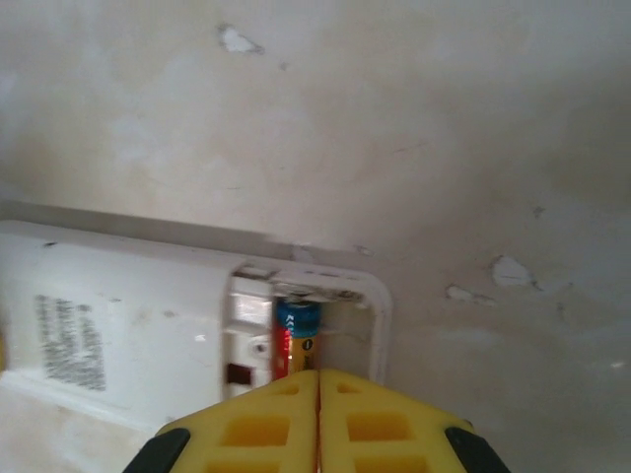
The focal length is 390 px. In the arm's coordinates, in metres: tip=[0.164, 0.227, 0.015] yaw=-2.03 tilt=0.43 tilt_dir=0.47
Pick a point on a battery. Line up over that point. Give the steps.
Battery: at (294, 335)
Going straight down, the gripper lands at: (327, 371)
Offset right in the image ≈ -0.005 m
Offset up in the image ≈ 0.014 m
Image right, in the arm's axes = (cos(yaw), sin(yaw)) = (cos(-2.03), sin(-2.03)) = (-0.443, -0.896)
Image up, in the arm's axes = (-sin(yaw), cos(yaw)) = (0.896, -0.443)
Move = offset right × image right + offset up × image up = -0.005 × (-0.443, -0.896) + 0.014 × (0.896, -0.443) = (0.015, -0.002) m
Goal = tip + move = (0.164, 0.227) + (0.015, -0.002) = (0.179, 0.225) m
Length of the move = √(0.015² + (-0.002)²) = 0.015 m
Lined up to begin with (within 0.02 m)? 0.015 < 0.02, so yes
